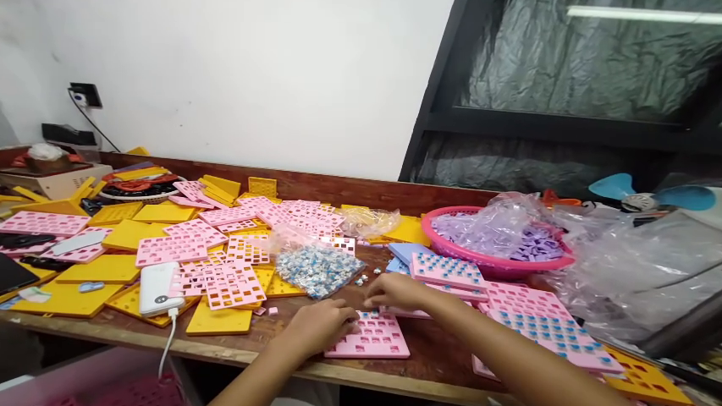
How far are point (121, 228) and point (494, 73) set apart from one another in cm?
120.1

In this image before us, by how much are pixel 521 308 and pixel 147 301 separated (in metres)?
0.70

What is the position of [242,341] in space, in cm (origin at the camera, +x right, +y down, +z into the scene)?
(-19.9, 31.1, 40.6)

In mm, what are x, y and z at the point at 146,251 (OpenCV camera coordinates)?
(-478, 140, 530)

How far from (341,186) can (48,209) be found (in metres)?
0.80

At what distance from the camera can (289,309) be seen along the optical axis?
0.49 meters

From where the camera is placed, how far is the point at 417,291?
0.41 metres

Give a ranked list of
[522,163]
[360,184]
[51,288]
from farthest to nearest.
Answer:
1. [522,163]
2. [360,184]
3. [51,288]

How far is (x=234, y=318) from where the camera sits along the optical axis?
1.415 ft

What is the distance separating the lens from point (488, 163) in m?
1.04

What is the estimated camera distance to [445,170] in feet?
3.55

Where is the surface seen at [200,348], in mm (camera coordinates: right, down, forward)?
(-247, 298, 363)

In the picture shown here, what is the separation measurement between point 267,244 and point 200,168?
56.1 centimetres

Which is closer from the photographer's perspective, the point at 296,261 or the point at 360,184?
the point at 296,261

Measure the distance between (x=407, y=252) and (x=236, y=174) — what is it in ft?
2.27

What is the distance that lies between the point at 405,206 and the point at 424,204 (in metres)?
0.07

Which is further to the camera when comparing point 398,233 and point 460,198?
point 460,198

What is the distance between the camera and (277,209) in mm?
820

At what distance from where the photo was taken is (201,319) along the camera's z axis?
0.41 meters

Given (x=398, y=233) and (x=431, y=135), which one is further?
(x=431, y=135)

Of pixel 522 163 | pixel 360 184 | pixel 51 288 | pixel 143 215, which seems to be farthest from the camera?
pixel 522 163

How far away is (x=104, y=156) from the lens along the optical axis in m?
0.89

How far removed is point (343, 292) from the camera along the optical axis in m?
0.57
